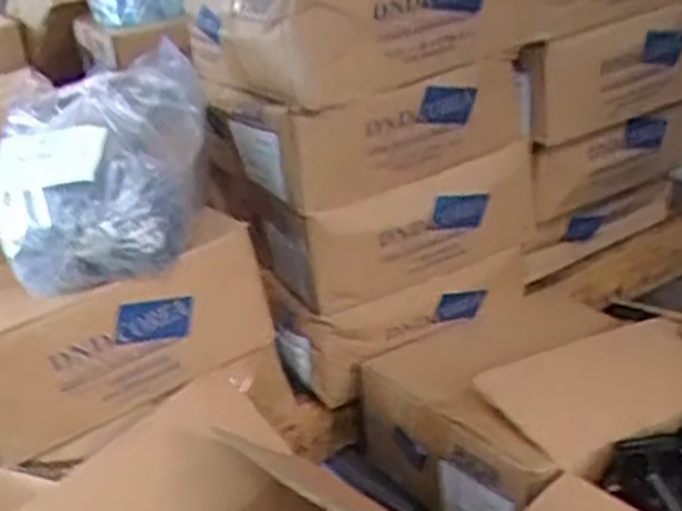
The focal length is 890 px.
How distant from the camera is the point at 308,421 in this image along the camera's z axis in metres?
1.108

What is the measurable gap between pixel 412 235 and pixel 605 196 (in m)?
0.313

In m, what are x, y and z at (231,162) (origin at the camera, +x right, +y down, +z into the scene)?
(-0.145, -0.123, 1.171)

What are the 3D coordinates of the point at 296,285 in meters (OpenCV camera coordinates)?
(-0.056, 0.038, 1.119)

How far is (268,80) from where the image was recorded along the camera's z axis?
3.555ft

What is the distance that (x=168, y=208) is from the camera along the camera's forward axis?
0.913 meters

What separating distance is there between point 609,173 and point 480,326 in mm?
274

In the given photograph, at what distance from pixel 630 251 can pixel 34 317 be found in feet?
2.806

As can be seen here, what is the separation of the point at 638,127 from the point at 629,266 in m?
0.279

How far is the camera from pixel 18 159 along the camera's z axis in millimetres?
873

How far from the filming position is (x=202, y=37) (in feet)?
3.810

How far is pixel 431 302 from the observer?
43.49 inches

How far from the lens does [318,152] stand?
3.305ft

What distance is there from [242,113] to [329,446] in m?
0.444

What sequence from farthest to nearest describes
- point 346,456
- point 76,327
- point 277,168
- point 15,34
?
point 15,34 → point 346,456 → point 277,168 → point 76,327

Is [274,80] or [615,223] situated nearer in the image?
[274,80]

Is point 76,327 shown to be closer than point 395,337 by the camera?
Yes

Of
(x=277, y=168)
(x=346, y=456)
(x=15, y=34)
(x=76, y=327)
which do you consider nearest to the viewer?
(x=76, y=327)

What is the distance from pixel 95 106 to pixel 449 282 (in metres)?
0.462

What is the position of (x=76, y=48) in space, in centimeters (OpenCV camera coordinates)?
(-54.5, -42.7, 181.8)

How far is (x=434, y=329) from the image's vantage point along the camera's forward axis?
1.099 m

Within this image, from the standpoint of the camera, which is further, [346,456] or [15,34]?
[15,34]

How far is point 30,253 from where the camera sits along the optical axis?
0.876 m
